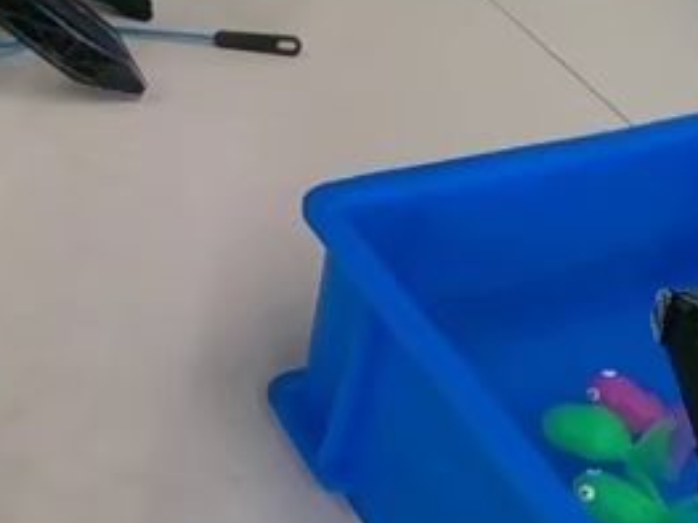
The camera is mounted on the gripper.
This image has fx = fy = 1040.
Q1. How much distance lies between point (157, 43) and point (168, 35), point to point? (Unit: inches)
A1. 0.3 inches.

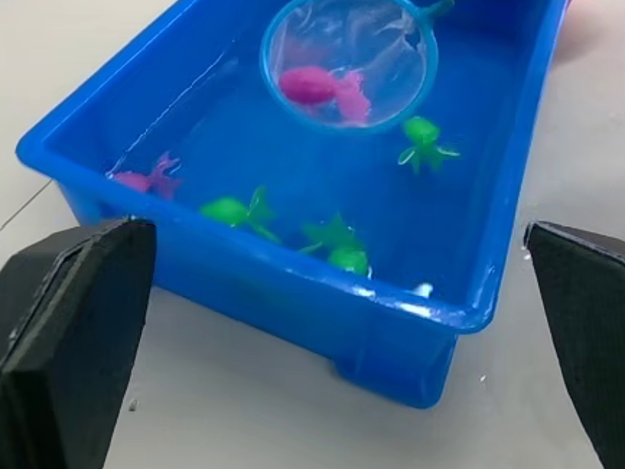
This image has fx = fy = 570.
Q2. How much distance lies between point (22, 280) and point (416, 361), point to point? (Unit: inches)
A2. 6.8 inches.

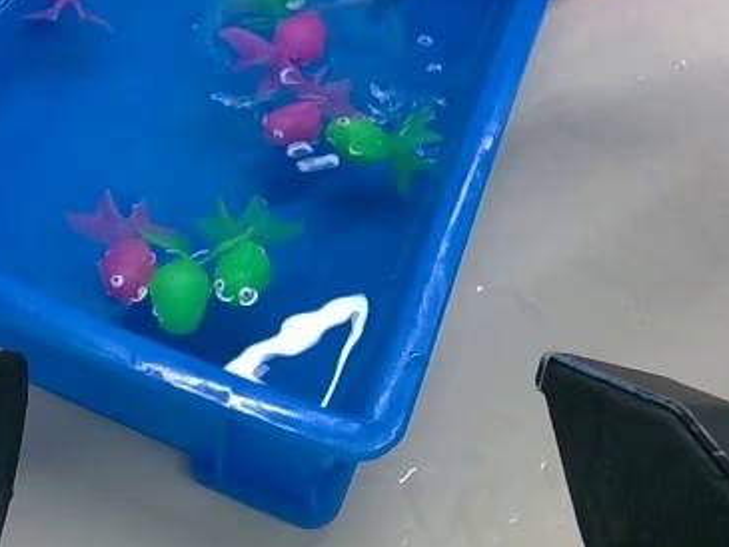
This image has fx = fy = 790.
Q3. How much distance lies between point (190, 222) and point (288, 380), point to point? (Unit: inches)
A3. 2.5 inches.

